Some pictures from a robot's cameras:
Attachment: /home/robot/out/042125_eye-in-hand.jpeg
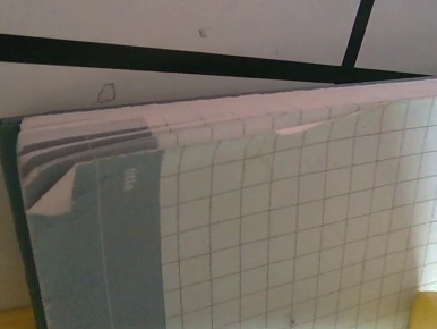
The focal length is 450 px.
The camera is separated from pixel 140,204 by 6.1 cm.
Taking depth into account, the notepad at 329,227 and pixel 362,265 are 1.3 cm apart.
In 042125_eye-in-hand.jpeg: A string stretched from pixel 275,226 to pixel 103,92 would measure 3.5 cm.
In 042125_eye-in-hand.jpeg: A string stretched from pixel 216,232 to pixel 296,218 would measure 1.3 cm.
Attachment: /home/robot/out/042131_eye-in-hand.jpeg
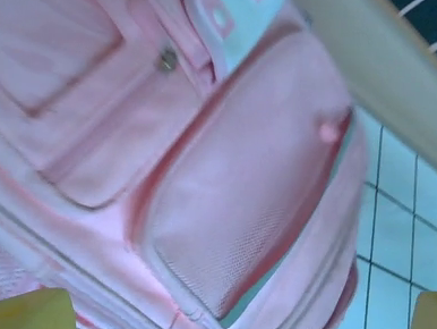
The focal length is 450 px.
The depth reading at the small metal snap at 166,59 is 26.2 cm.
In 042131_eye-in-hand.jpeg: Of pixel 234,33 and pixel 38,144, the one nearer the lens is pixel 38,144.
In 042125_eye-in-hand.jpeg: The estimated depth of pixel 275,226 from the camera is 7.1 cm.
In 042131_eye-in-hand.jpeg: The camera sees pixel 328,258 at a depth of 31.9 cm.
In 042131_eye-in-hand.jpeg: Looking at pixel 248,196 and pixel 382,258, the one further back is pixel 382,258.
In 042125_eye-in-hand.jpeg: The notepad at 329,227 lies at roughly 7.5 cm from the camera.
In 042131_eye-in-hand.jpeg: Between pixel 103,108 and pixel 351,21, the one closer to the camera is pixel 103,108.
